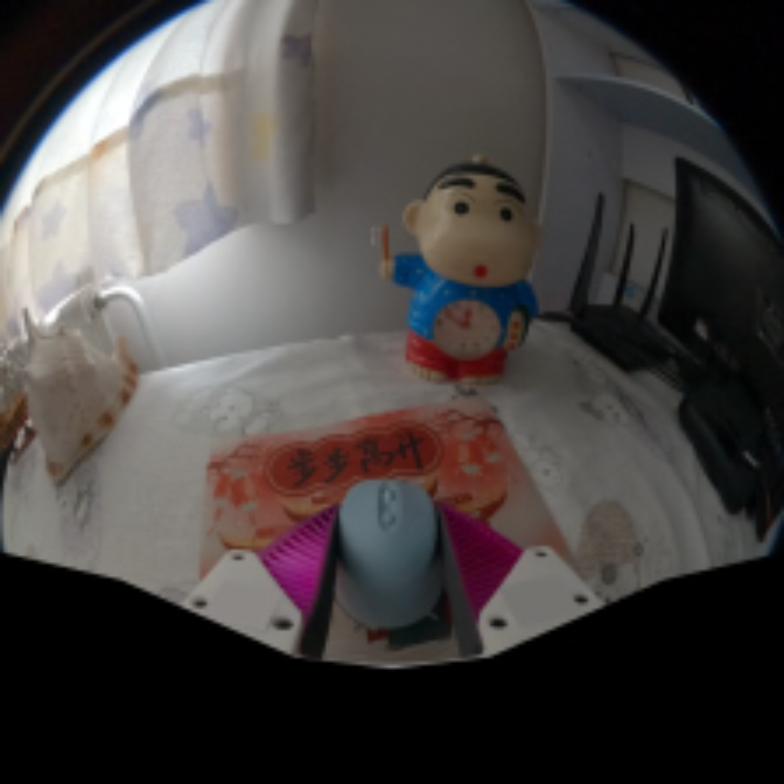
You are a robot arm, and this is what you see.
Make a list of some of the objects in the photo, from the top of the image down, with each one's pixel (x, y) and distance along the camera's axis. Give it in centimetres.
1. cartoon boy figurine: [474, 302], 25.3 cm
2. red mouse pad: [460, 453], 24.6 cm

